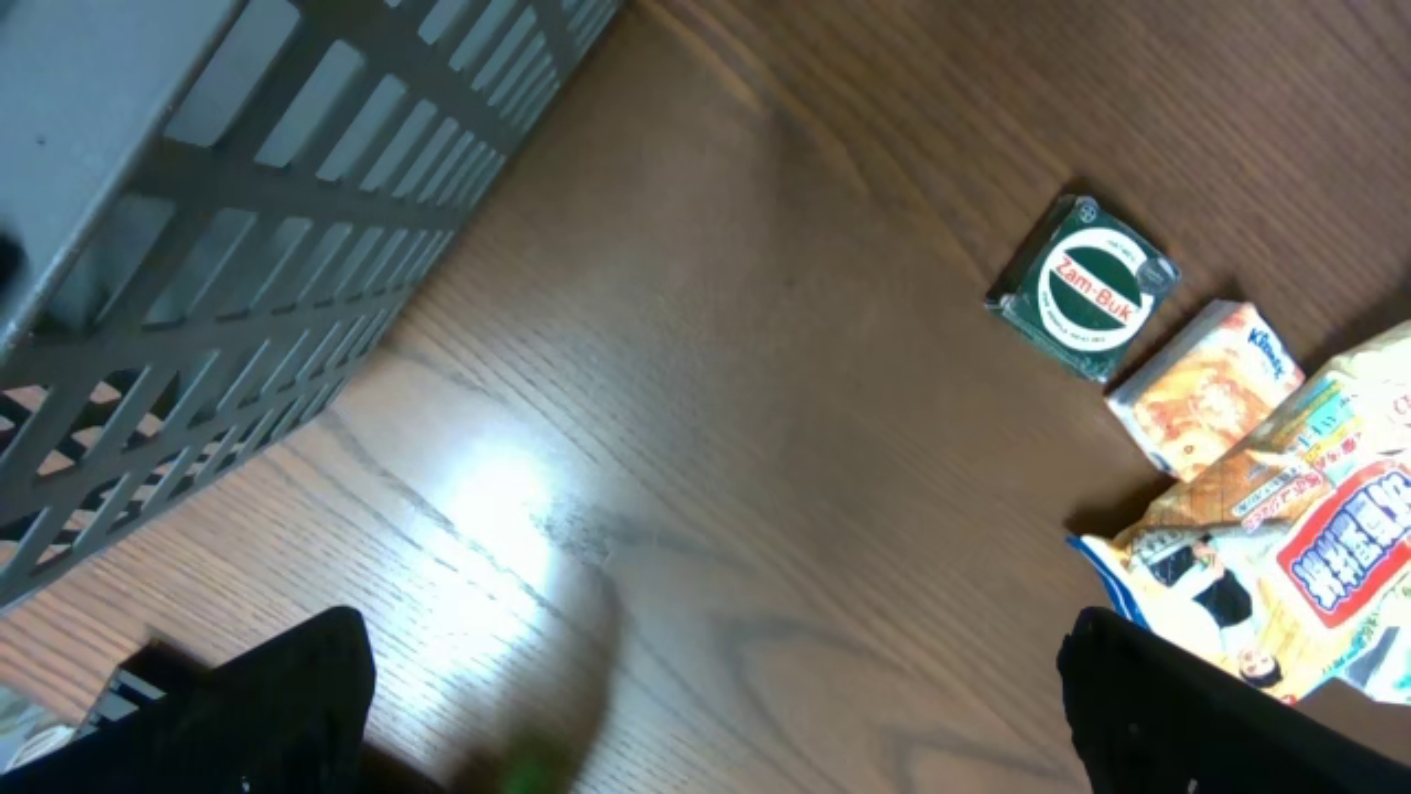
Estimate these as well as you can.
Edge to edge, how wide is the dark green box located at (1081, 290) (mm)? 66 mm
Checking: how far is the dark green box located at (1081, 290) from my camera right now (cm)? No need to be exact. 33 cm
